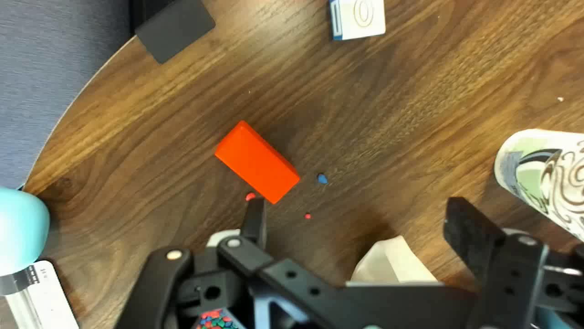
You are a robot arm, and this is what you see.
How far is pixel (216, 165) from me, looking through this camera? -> 28.2 cm
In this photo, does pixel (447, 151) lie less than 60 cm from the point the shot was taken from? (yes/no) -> yes
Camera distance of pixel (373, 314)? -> 7.7 cm
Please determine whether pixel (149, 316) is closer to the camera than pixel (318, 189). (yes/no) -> yes
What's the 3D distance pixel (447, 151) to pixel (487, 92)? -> 5.9 cm
